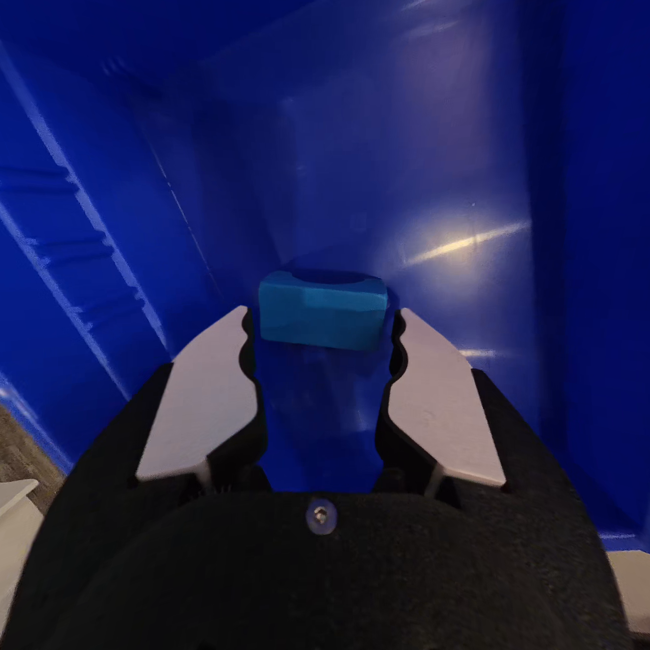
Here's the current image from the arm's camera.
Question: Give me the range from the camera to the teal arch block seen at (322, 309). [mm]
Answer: The distance between the lens and the teal arch block seen at (322, 309) is 126 millimeters.

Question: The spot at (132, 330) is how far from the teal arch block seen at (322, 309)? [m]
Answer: The teal arch block seen at (322, 309) and the spot at (132, 330) are 0.079 meters apart.

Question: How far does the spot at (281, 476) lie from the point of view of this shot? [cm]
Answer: The distance between the lens and the spot at (281, 476) is 19.7 centimeters.

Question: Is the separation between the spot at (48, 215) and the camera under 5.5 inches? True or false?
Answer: true

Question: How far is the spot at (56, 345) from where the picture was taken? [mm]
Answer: From the lens, the spot at (56, 345) is about 87 millimeters away.

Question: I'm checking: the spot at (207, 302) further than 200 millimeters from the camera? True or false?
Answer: false

